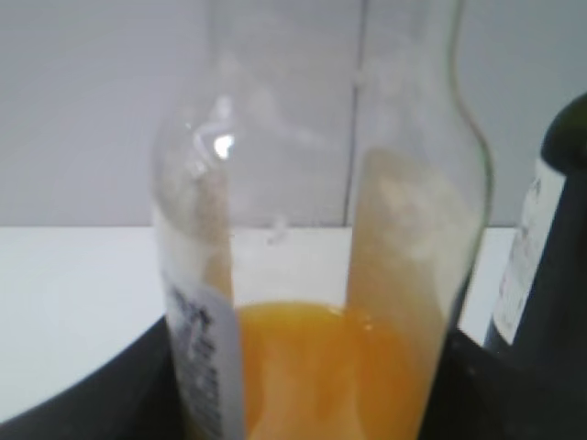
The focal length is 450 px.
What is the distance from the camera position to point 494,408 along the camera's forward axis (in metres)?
0.07

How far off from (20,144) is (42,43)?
0.08m

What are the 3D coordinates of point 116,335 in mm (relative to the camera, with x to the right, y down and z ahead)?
(-113, 81, 285)

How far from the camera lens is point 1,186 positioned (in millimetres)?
363

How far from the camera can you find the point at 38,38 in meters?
0.30

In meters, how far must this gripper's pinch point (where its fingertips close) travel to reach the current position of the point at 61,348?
0.22

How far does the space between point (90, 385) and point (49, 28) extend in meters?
0.30

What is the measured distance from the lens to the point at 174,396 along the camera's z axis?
0.09 metres

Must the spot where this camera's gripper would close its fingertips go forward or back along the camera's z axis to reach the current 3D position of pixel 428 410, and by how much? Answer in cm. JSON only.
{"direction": "back", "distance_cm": 2.5}

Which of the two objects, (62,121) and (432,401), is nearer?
(432,401)

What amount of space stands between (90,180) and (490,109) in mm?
320

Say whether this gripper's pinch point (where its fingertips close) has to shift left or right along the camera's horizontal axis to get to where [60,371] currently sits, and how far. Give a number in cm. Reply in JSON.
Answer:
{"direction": "left", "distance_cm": 13.7}

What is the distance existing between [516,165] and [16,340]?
0.38m

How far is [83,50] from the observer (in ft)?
1.01

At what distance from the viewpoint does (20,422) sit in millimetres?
65

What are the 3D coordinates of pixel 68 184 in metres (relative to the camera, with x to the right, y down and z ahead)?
(-0.183, -0.018, 0.364)

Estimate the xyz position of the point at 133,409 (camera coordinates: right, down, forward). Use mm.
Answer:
(-25, 31, 71)

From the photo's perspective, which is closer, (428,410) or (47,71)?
(428,410)

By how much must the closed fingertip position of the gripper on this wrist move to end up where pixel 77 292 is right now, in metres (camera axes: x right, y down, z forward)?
(-0.155, 0.028, 0.197)

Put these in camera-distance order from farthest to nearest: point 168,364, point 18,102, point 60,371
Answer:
point 18,102
point 60,371
point 168,364

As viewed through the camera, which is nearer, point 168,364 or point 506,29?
point 168,364

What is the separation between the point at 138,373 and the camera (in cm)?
8.0

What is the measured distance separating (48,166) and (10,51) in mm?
87

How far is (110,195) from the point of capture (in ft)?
1.22

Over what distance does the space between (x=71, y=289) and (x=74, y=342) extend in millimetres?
54

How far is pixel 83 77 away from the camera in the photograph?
318 millimetres

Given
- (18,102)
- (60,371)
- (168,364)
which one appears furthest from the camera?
(18,102)
